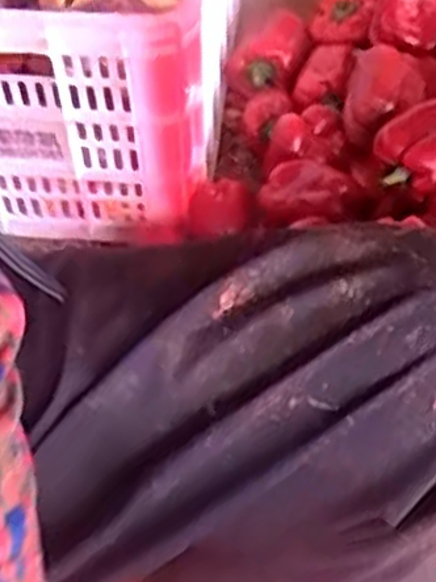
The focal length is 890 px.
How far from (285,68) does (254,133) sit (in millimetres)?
108

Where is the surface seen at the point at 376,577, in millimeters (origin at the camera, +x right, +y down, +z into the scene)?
(73, 132, 407)

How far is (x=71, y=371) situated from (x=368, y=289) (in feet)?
0.434

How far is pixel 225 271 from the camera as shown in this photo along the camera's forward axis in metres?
0.389

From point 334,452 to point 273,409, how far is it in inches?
1.30

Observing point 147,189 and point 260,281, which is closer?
point 260,281

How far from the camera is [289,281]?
38.2cm

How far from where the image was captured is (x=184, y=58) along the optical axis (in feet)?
2.637

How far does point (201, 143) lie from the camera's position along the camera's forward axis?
916 mm

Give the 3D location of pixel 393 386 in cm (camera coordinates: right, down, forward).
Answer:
(7.1, 3.9, 36.1)

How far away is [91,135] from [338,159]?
253mm

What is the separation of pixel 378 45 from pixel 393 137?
0.190m

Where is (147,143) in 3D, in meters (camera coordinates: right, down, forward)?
(-0.068, -0.142, 0.871)

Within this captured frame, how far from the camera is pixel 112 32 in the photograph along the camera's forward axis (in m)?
0.758

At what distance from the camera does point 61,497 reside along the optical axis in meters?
0.391

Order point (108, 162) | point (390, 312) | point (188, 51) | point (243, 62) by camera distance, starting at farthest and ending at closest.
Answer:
point (243, 62)
point (108, 162)
point (188, 51)
point (390, 312)

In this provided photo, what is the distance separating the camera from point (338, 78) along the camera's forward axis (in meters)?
1.001

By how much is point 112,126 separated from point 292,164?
18.5 centimetres

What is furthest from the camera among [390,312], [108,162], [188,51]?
[108,162]

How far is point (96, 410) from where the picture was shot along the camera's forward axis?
1.259 ft

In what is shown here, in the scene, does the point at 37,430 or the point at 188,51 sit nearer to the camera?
the point at 37,430

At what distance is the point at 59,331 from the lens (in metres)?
0.397
